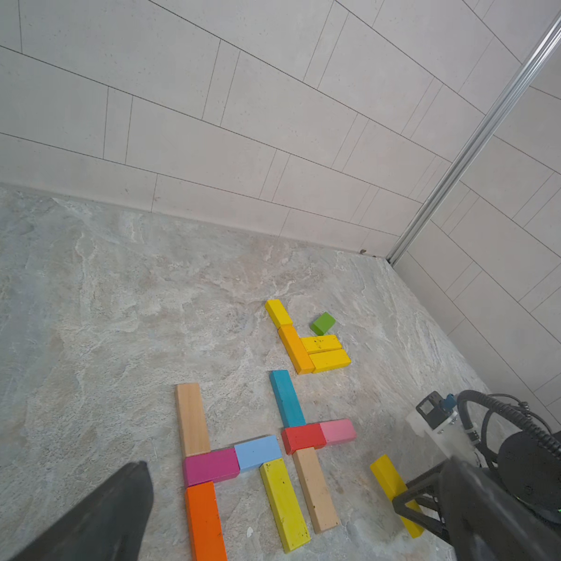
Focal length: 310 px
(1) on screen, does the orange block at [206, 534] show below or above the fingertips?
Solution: Below
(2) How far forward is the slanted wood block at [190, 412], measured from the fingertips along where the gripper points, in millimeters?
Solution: 216 mm
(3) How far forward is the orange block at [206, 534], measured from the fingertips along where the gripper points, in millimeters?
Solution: 110 mm
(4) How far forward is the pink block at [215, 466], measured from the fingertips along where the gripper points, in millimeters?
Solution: 170 mm
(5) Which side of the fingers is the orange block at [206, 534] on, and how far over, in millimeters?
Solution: 89 mm to the left
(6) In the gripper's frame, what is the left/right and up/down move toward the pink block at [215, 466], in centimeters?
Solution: 9.2 cm to the left, 23.1 cm down
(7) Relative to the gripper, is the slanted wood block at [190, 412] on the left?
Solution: Yes
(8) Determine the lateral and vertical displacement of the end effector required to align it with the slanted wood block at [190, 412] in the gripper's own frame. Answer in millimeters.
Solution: 129 mm to the left, 201 mm down
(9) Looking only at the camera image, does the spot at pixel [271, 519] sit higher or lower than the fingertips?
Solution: Lower
